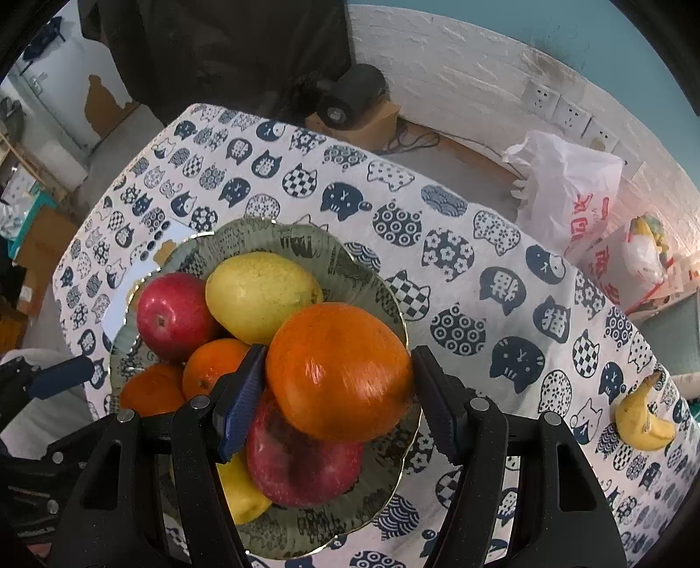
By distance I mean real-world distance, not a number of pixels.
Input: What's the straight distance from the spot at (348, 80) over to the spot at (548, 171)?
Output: 54.6 cm.
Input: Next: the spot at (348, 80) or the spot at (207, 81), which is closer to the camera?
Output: The spot at (207, 81).
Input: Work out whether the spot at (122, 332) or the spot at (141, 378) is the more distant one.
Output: The spot at (122, 332).
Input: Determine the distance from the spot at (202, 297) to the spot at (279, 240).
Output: 7.1 cm.
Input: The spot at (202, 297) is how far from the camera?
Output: 17.9 cm.
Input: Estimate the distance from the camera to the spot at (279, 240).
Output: 19.1 cm.
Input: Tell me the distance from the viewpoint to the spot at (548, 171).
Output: 39.0 cm.
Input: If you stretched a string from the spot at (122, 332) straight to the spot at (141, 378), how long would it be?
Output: 8.2 cm.
